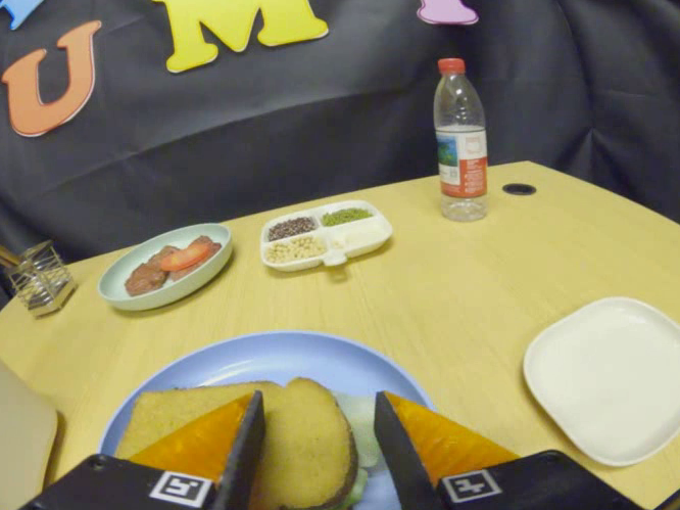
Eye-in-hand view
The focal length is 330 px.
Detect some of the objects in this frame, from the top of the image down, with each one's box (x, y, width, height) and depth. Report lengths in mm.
- clear plastic bottle: [434, 58, 53, 164], 332 mm
- white divided dish: [260, 199, 132, 73], 383 mm
- sliced meat: [125, 245, 54, 51], 402 mm

